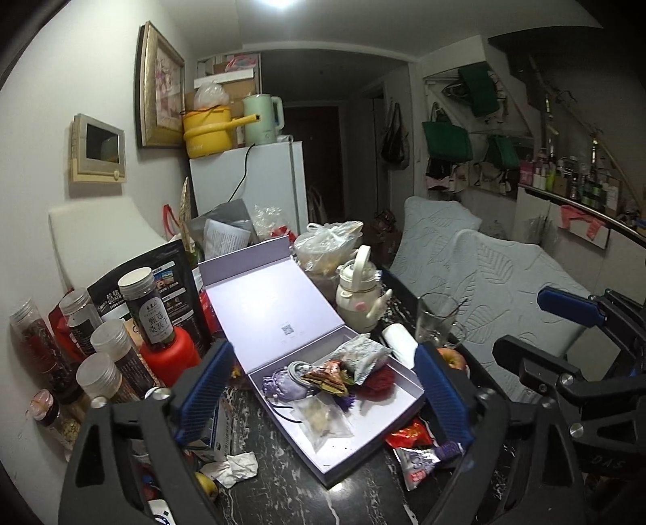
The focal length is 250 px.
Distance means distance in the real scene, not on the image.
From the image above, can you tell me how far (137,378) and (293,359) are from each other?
0.28 metres

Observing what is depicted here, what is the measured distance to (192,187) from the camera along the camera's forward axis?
3.280 ft

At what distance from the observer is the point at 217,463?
26.7cm

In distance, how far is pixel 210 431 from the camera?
0.891ft

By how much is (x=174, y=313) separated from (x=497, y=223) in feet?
8.05

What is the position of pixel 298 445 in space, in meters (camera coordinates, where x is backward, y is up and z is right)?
(-0.274, -0.230, -0.032)

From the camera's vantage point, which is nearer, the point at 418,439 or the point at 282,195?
the point at 418,439

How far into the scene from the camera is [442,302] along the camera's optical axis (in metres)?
0.47

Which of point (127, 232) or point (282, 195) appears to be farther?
point (282, 195)

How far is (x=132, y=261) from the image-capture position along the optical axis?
0.34 m

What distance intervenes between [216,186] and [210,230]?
0.46 metres

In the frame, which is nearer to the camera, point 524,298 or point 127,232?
point 524,298

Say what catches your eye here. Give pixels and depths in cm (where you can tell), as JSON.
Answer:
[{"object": "cluttered dark table", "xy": [279, 485]}, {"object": "clear bag", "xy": [327, 418]}, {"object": "pale patterned sachet", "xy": [363, 357], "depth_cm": 37.8}, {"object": "purple drawstring pouch", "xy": [282, 385], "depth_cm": 39.6}]

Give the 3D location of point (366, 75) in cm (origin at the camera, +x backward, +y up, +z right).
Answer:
(-198.4, 210.1, 47.3)

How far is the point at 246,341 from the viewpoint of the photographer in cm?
43.4

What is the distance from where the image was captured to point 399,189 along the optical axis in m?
2.29

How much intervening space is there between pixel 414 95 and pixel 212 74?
1524 millimetres

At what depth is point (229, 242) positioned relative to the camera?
612 millimetres
